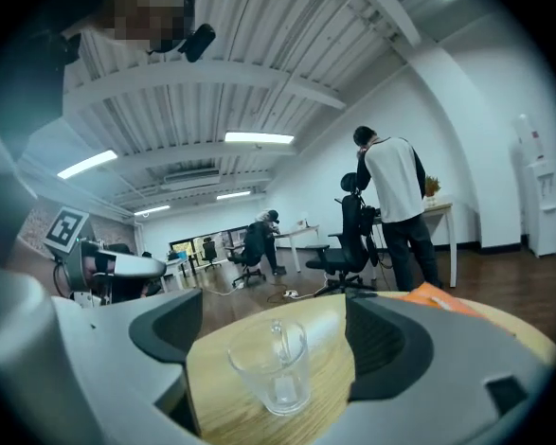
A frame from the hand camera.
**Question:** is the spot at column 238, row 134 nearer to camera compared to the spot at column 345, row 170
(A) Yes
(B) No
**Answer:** (A) Yes

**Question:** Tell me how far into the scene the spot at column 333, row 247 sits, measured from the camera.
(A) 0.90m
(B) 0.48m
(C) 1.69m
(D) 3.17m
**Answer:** (D) 3.17m

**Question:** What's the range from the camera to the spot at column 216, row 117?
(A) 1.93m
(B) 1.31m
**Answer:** (A) 1.93m

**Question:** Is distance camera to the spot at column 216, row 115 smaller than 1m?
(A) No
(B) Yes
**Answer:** (A) No

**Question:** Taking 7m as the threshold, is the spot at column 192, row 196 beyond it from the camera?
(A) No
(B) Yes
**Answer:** (A) No

